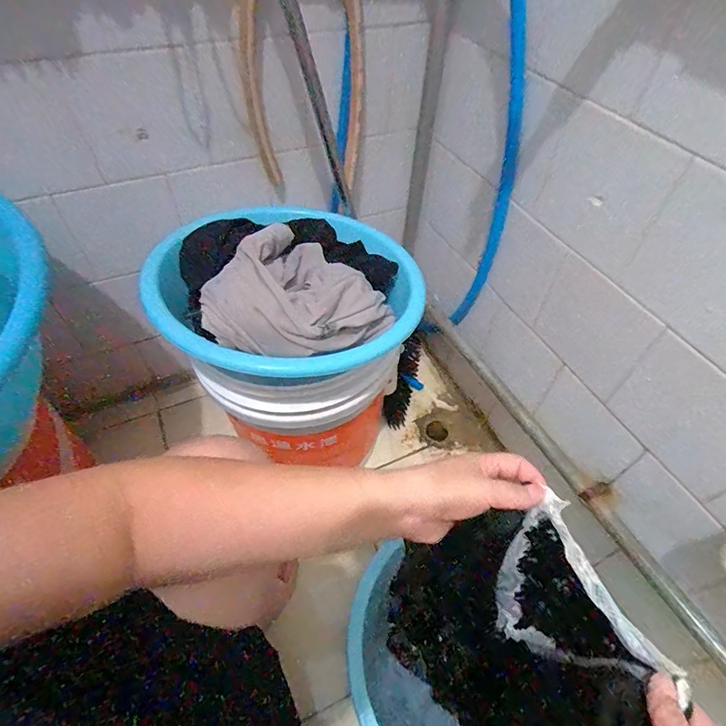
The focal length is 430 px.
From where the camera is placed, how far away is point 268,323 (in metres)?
0.436

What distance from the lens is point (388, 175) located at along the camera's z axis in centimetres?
77.7

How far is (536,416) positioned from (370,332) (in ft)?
1.135

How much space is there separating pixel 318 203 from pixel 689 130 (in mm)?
552

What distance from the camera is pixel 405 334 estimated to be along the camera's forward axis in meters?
0.503

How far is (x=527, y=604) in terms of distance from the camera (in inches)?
17.00

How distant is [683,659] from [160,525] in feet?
2.273

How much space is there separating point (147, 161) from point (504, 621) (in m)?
0.748

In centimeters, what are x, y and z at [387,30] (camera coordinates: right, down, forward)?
(3.4, -46.8, 60.4)

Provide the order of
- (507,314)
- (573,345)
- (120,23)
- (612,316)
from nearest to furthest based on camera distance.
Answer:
(120,23)
(612,316)
(573,345)
(507,314)

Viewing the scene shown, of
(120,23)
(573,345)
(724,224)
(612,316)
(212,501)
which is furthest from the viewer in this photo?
(573,345)

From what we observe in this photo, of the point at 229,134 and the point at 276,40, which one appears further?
the point at 229,134

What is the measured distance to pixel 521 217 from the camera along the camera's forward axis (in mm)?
597

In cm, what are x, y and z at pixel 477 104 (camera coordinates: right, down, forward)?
(16.7, -37.7, 62.7)

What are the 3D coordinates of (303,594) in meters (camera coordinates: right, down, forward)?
(-0.102, 0.396, 0.736)

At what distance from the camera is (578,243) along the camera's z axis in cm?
53.4

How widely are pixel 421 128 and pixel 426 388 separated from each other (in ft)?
1.663

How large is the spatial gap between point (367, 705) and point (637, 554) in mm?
387

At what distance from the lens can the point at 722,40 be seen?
339 mm

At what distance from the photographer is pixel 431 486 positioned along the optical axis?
32.3 centimetres

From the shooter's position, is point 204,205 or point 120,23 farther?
point 204,205

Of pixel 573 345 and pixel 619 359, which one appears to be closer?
pixel 619 359

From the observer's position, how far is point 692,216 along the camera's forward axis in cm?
40.6
